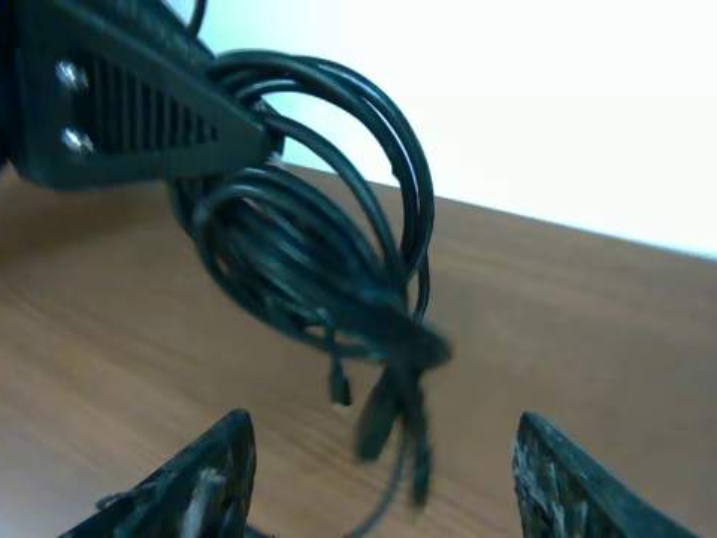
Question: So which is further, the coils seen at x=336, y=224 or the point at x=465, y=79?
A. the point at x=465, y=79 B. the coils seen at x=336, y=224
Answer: A

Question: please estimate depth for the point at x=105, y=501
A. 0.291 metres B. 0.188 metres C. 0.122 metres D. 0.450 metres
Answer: D

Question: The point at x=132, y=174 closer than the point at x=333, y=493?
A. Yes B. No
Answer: A

